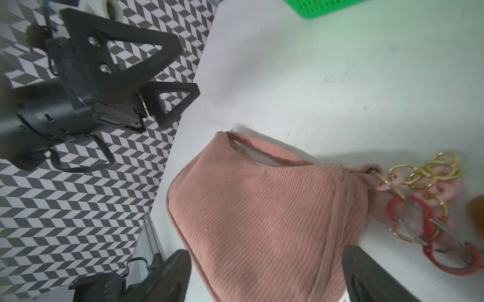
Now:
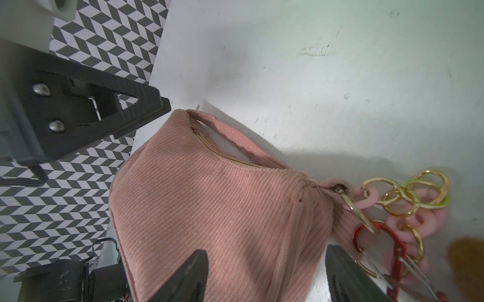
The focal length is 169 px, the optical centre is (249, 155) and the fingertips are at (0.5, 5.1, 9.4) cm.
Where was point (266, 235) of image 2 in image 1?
[317, 209]
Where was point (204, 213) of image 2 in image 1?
[255, 207]
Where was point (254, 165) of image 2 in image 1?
[294, 166]
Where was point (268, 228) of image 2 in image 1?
[317, 204]
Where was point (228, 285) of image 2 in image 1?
[286, 254]
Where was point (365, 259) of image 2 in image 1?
[401, 226]
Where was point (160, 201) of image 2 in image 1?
[217, 200]
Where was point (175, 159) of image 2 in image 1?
[224, 167]
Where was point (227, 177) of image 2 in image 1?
[271, 178]
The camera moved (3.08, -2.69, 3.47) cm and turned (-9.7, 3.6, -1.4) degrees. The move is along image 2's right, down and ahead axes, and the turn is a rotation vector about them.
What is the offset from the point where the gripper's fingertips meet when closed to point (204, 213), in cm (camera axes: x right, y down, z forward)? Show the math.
Match in image 1: (255, 207)
Lens distortion: small
With the camera's turn undone = (255, 207) rotated by (9.7, -3.6, 1.4) degrees = (243, 177)
Disparity in x = 243 - 204 = 39 px
Pixels from centre = 243 - 249 = -6 px
Depth = (focal length · move right - pixels from centre · move ahead) / disparity = (169 · 3.08 - (-6) · 3.47) / 39 = (520.52 - (-20.82)) / 39 = 541.34 / 39 = 13.9 cm
Right of the camera ≈ -3.7 cm
Down from the camera ≈ 4.4 cm
From the fingertips = (right, down, depth) - fingertips = (-3.7, 4.4, 13.9) - (0.5, 5.1, 9.4) = (-4.2, -0.7, 4.5) cm
Would closing now pinch that exact spot? no
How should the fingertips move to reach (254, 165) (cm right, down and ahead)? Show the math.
Match in image 1: (294, 166)
Lens distortion: small
With the camera's turn undone = (294, 166) rotated by (9.7, -3.6, 1.4) degrees = (283, 138)
Disparity in x = 283 - 254 = 29 px
Pixels from centre = 283 - 249 = 34 px
Depth = (focal length · move right - pixels from centre · move ahead) / disparity = (169 · 3.08 - 34 · 3.47) / 29 = (520.52 - 117.98) / 29 = 402.54 / 29 = 13.9 cm
Right of the camera = (x - centre x) · depth / focal length = (254 - 249) · 13.9 / 169 = 0.4 cm
Down from the camera = (y - centre y) · depth / focal length = (165 - 155) · 13.9 / 169 = 0.8 cm
From the fingertips = (right, down, depth) - fingertips = (0.4, 0.8, 13.9) - (0.5, 5.1, 9.4) = (-0.1, -4.3, 4.5) cm
Would closing now pinch that exact spot? no
